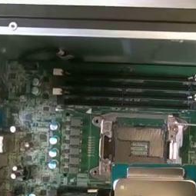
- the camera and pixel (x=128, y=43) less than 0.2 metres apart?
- no
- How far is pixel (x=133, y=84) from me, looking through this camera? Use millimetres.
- 326 millimetres
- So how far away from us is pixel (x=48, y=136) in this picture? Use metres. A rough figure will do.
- 0.34 metres
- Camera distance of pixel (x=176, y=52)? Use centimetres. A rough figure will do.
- 27 centimetres
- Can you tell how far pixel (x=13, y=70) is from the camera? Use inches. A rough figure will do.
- 14 inches
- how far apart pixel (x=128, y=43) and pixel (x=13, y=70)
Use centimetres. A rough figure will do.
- 16 centimetres
